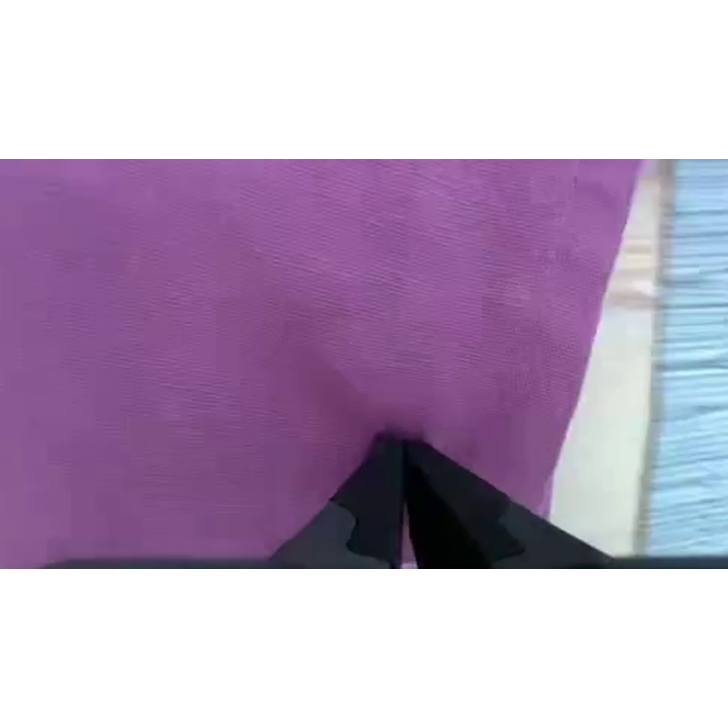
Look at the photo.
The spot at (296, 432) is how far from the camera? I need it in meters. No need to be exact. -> 0.10 metres
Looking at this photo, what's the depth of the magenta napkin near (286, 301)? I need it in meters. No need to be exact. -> 0.10 metres
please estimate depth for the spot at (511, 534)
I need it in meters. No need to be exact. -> 0.06 metres
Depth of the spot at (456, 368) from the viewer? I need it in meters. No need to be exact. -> 0.10 metres
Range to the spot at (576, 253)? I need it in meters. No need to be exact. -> 0.10 metres
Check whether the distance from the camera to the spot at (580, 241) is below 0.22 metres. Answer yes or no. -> Yes
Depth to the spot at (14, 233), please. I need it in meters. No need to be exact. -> 0.09 metres
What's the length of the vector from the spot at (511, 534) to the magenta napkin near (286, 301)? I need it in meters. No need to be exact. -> 0.06 metres
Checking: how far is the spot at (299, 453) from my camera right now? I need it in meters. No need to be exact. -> 0.10 metres
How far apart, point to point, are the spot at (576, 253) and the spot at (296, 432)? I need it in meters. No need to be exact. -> 0.07 metres
